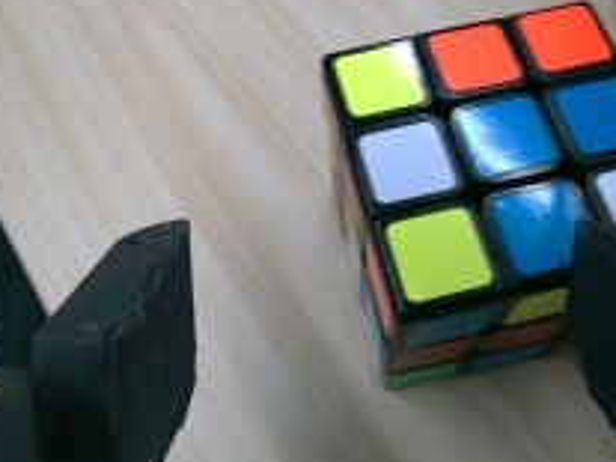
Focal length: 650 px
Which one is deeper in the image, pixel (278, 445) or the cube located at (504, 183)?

Pixel (278, 445)

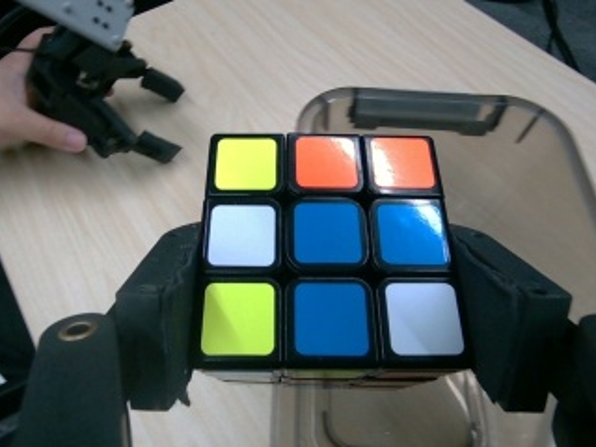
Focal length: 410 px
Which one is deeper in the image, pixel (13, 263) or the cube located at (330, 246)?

Pixel (13, 263)

